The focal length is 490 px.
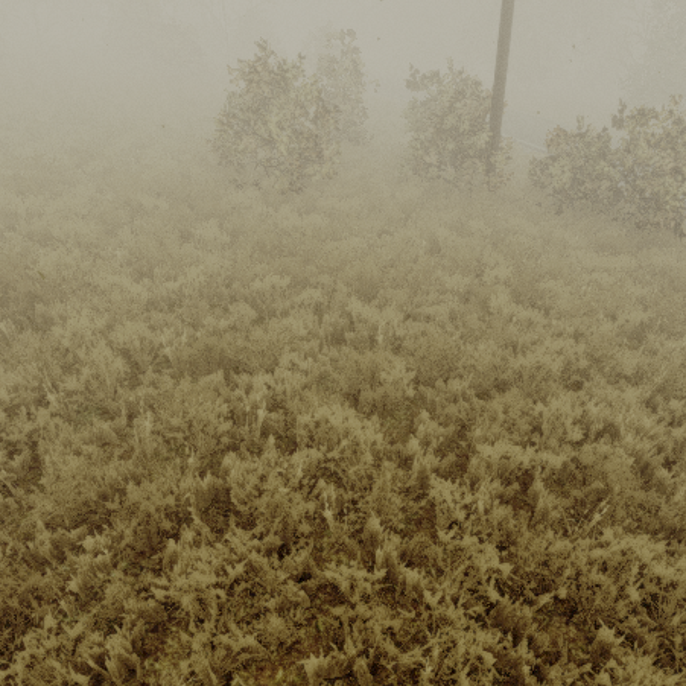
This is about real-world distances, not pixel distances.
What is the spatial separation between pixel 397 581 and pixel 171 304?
17.6 ft

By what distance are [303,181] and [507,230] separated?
5.20 m

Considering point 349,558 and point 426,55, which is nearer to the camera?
point 349,558

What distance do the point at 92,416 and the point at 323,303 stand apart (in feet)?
11.7

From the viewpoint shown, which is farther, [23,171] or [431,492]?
[23,171]

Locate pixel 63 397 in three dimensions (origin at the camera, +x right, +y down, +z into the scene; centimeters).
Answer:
(-290, 60, 528)

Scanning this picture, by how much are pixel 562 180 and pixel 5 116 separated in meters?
15.4

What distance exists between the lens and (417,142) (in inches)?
491

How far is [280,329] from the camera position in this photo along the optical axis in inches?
253

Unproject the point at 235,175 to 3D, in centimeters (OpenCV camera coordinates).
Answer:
(-244, -380, 1186)

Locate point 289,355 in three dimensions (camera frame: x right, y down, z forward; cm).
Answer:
(-61, 17, 585)

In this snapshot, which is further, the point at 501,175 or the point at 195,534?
the point at 501,175

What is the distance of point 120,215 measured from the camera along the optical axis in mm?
9392

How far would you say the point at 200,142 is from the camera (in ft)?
45.3

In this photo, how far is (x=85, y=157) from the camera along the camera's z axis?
39.4 ft

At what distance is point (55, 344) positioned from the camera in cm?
537

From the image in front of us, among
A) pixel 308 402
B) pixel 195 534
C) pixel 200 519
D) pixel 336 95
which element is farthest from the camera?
pixel 336 95

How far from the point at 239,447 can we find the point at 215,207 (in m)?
6.05

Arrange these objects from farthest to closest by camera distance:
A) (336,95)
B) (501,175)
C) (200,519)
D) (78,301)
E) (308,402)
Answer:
(336,95)
(501,175)
(78,301)
(308,402)
(200,519)

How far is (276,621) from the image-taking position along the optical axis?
3.12 metres

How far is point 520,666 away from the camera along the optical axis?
3080mm

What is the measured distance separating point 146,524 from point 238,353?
2210mm
